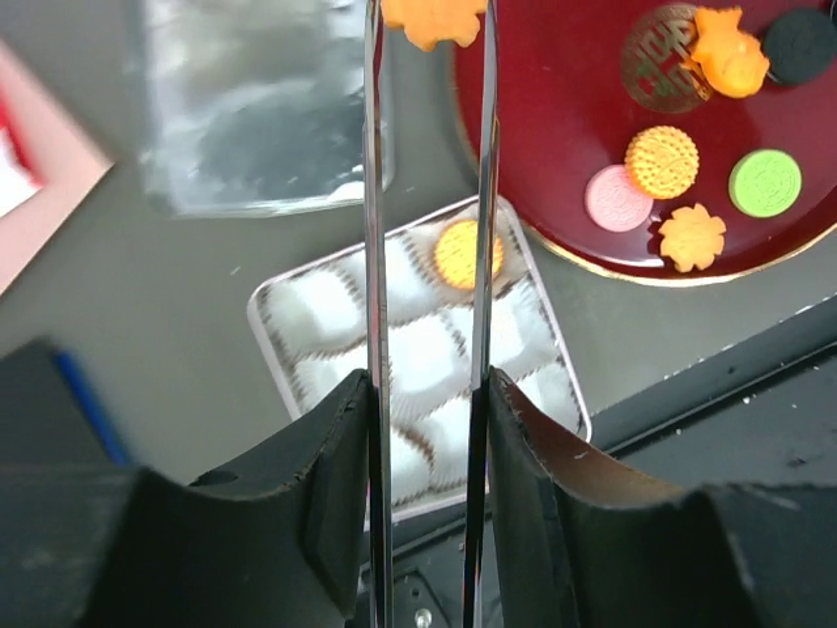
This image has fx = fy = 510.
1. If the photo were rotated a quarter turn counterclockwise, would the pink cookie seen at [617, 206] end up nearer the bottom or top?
top
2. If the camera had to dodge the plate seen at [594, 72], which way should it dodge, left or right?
left
